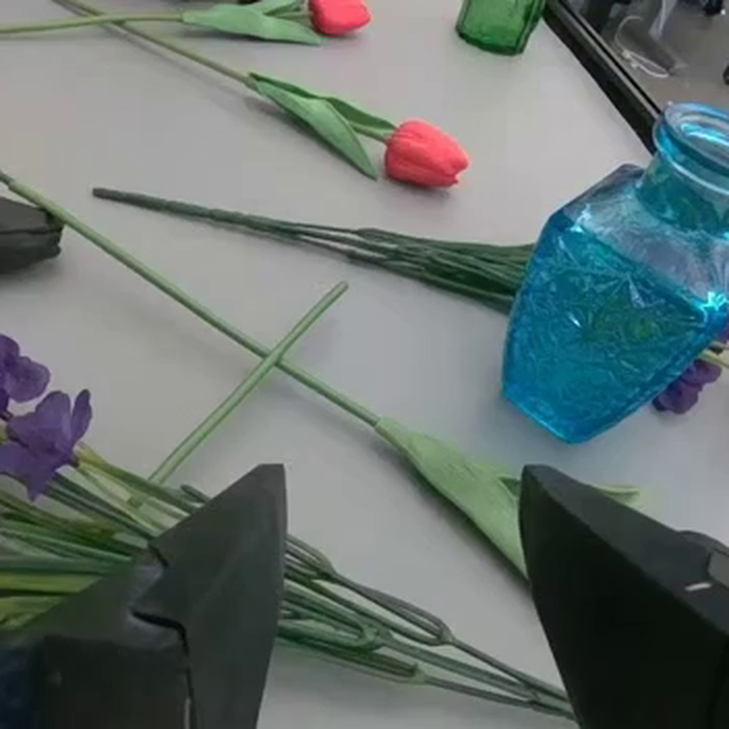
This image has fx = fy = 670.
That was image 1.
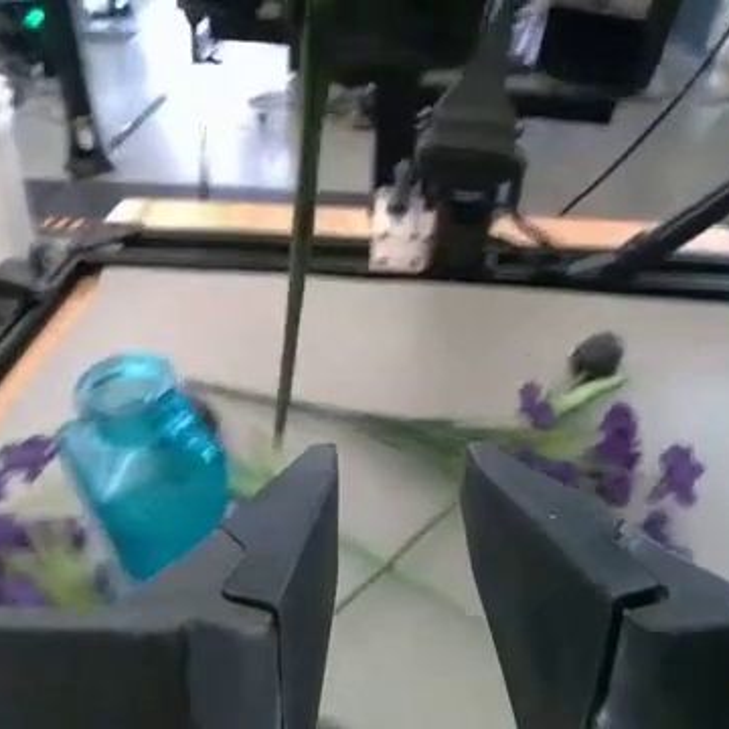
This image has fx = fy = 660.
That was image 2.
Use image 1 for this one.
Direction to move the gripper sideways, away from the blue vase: left.
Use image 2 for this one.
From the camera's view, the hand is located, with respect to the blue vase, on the right.
